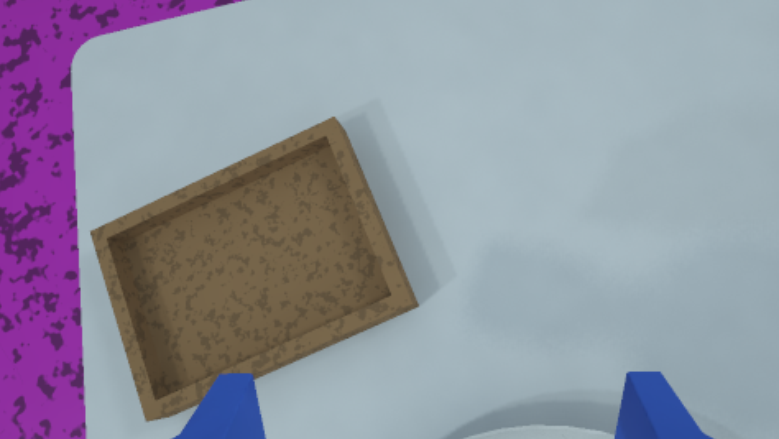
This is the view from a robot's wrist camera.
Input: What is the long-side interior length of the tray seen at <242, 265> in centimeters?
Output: 11.0 centimeters
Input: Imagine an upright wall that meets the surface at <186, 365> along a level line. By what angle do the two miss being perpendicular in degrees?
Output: 0 degrees
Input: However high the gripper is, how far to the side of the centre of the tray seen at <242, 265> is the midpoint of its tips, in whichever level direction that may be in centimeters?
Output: 10.7 centimeters
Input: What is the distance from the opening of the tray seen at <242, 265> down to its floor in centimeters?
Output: 1.1 centimeters
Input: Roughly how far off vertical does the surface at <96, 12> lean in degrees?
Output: 90 degrees
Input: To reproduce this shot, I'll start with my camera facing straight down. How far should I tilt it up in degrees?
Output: 17 degrees
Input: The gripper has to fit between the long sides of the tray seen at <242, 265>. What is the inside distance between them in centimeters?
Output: 7.6 centimeters
